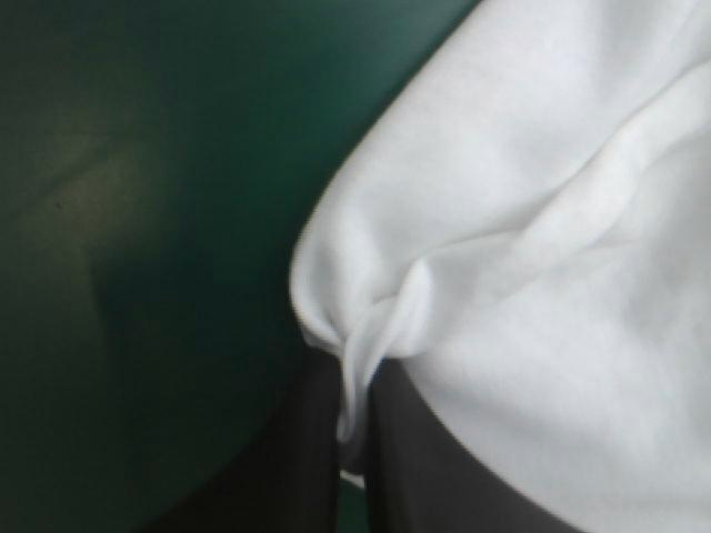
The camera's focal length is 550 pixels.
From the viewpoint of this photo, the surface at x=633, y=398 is 12.6cm away.
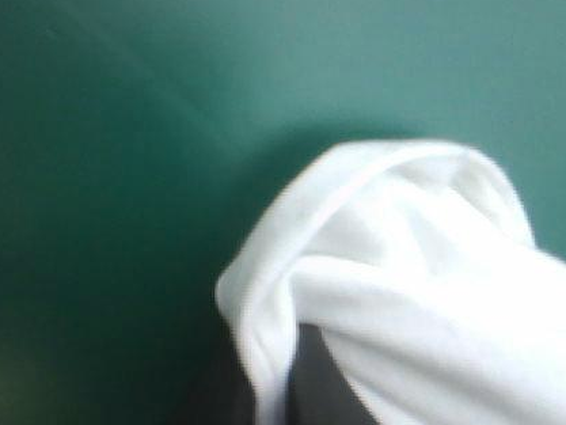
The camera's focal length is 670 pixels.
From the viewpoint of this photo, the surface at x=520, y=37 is 12.0cm away.
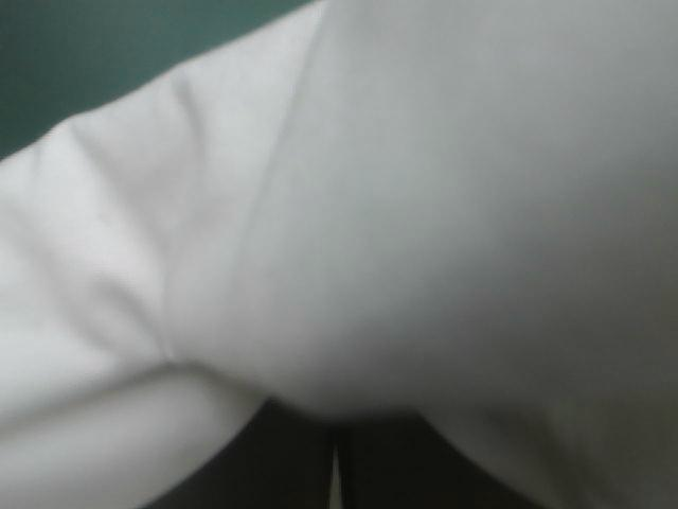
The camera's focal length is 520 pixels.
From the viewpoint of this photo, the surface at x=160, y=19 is 14.7cm away.
